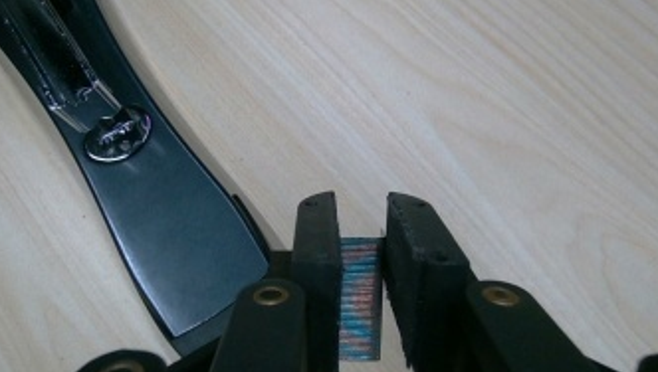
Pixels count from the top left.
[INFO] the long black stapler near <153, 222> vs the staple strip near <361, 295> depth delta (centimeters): 7
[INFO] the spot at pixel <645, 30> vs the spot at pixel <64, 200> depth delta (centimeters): 3
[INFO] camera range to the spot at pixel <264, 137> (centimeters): 19
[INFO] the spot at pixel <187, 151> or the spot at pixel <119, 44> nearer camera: spot at pixel <187, 151>
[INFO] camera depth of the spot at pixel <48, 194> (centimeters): 18
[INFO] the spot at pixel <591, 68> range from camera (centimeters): 21
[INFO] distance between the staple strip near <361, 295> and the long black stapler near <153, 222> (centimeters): 10
